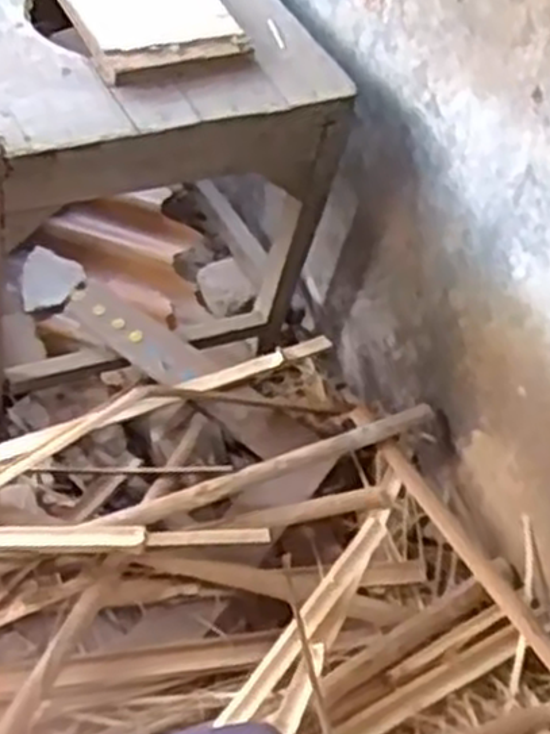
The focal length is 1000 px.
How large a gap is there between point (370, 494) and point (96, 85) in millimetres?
529

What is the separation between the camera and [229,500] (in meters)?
1.122

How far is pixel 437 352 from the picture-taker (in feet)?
3.753

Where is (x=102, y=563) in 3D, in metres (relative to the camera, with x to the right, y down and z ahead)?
(-0.181, 0.202, 1.031)

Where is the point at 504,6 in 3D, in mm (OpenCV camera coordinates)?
(201, -319, 886)

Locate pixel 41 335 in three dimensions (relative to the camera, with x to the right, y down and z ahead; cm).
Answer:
(-31.2, -4.2, 130.8)

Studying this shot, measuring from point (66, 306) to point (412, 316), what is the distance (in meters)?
0.445

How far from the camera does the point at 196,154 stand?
0.960 meters

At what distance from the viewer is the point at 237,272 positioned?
138.6 cm

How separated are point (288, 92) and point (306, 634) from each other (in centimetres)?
54.5

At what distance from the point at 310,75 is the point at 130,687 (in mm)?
656

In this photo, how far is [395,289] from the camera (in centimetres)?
116.4

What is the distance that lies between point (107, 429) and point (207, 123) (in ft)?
1.348

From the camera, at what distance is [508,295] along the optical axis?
1020 mm

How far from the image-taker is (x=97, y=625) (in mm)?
1056

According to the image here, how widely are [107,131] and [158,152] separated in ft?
0.173

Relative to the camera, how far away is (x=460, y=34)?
3.139 ft

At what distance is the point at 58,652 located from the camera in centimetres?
100.4
